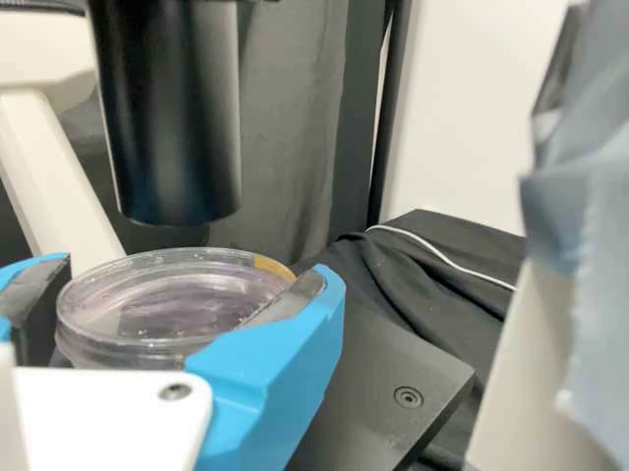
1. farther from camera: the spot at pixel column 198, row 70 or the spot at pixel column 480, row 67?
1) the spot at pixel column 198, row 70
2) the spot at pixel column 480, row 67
2
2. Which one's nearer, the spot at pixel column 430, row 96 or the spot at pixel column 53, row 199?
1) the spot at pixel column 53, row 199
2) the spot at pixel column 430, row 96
1
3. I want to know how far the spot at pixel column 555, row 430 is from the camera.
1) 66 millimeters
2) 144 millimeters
1
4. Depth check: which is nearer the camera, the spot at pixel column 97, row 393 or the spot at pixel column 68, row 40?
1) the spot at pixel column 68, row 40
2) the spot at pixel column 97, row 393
2
